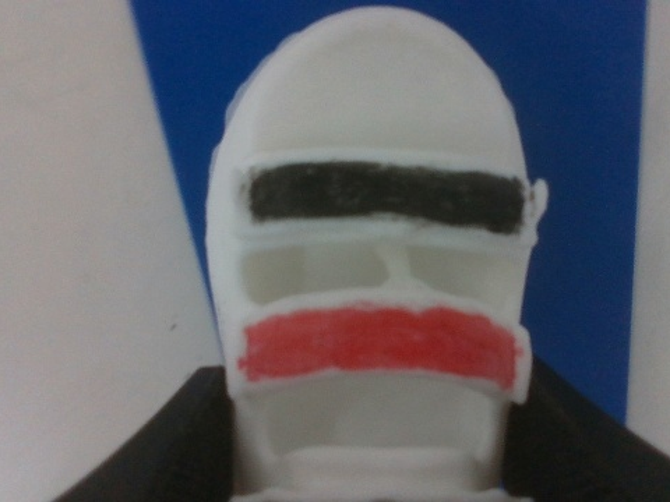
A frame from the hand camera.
How far is the shoe located at (380,280) away from the point at (385,84)?
0.031 m.
How far is the point at (145,414) from me, looking through this camera?
0.175 m.
which is nearer, the point at (200,117) or the point at (399,84)
The point at (399,84).
How far back from the lens is the shoe located at (380,280)?
0.093 m.
Give me the range from the camera to the point at (281,384).
0.092 m.
Could you work out the distance between the point at (399,84) and the point at (145,414)?
0.122 m.
Quick one: depth of the point at (251,190)?
0.092 m.
